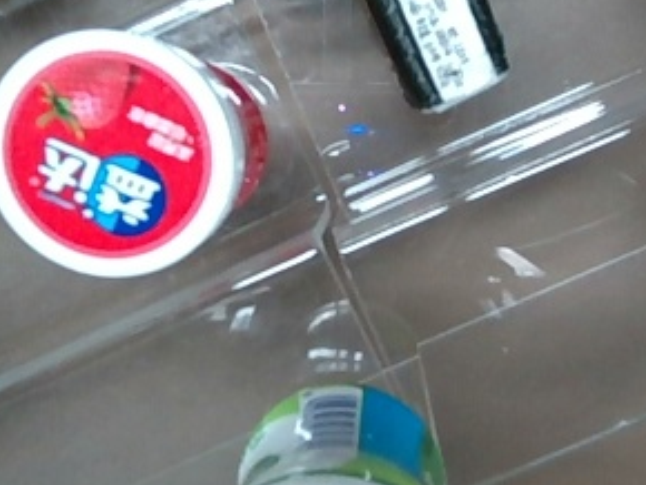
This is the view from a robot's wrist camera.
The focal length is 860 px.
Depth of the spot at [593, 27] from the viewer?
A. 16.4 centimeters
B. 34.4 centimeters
B

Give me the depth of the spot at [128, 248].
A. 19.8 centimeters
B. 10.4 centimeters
A

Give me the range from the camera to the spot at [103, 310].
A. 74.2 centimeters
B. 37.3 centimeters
B

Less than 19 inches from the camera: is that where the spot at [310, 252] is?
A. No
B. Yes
B

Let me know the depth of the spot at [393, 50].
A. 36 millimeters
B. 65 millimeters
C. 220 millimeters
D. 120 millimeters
C

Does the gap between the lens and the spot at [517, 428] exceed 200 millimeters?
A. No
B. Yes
B

